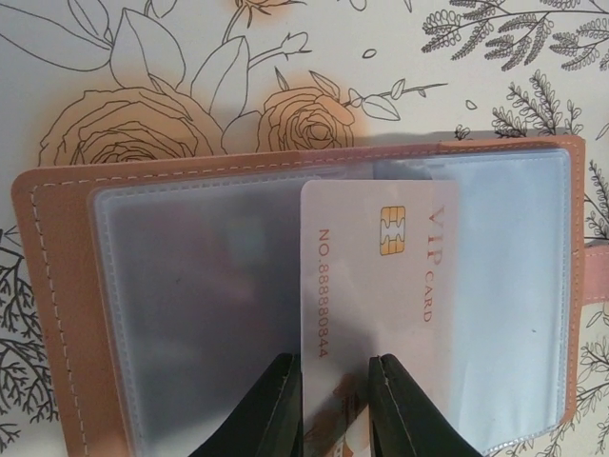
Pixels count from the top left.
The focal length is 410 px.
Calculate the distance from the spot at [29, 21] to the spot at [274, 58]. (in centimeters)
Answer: 5.0cm
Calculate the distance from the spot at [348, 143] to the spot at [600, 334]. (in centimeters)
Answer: 13.0cm
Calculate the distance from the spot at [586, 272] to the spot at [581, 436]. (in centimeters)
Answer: 7.0cm
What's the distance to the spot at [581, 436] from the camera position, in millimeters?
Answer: 157mm
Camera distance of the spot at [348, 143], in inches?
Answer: 4.3in
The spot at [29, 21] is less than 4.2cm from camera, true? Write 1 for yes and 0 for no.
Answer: 0
